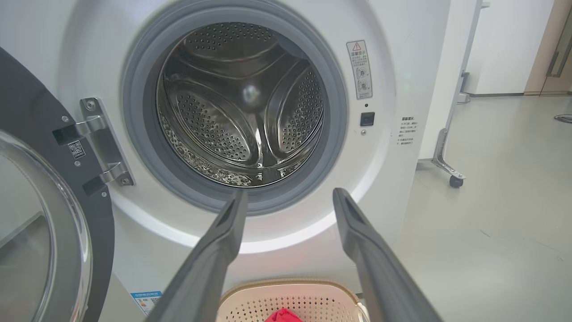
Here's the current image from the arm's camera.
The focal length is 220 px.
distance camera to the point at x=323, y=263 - 20 inches
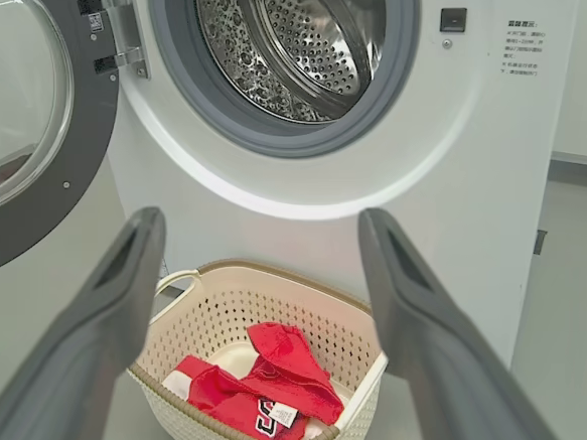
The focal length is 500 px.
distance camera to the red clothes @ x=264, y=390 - 24 inches
